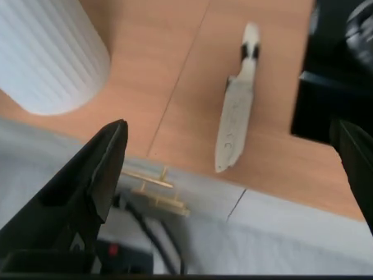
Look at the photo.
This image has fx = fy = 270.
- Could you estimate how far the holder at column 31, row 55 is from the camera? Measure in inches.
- 12.2 in.
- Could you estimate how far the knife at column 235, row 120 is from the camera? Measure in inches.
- 15.0 in.
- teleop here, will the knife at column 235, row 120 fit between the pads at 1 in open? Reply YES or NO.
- NO.
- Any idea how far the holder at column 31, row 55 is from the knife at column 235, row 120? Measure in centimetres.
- That's roughly 26.2 cm.
